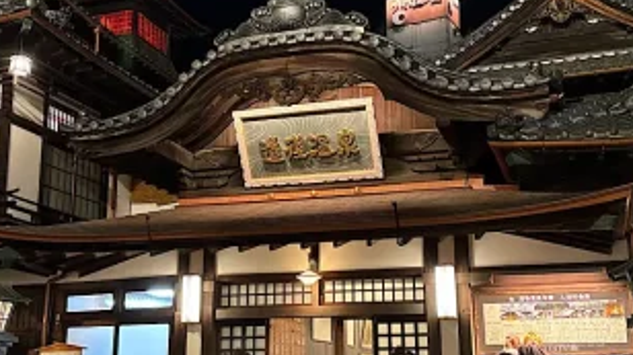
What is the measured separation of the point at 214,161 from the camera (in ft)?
54.7

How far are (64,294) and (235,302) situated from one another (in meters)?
3.85

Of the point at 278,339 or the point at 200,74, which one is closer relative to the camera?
the point at 200,74

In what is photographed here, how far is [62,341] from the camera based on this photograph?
16.6 metres

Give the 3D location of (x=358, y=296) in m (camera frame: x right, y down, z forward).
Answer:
(0.74, 2.10, 14.77)

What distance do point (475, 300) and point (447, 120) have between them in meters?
3.14

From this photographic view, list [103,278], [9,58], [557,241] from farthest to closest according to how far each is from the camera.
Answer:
1. [9,58]
2. [103,278]
3. [557,241]

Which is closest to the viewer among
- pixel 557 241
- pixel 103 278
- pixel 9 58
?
pixel 557 241

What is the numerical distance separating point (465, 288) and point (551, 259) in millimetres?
1475

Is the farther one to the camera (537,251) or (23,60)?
(23,60)

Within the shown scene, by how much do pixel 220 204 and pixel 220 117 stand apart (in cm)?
169

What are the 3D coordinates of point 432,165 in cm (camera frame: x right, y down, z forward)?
(213, -23, 1545)

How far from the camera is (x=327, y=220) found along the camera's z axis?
1318cm

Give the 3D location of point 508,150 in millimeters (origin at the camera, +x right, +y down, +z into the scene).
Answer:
(2973, -416, 13053)

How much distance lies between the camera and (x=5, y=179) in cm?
1857

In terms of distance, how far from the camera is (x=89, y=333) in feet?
54.1

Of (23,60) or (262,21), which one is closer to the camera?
(262,21)

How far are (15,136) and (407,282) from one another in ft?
33.4

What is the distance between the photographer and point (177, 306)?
51.4 ft

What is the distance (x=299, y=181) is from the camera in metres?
15.9

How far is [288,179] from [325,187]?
75 cm

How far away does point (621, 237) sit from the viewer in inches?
526

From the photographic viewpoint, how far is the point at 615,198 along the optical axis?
38.7ft
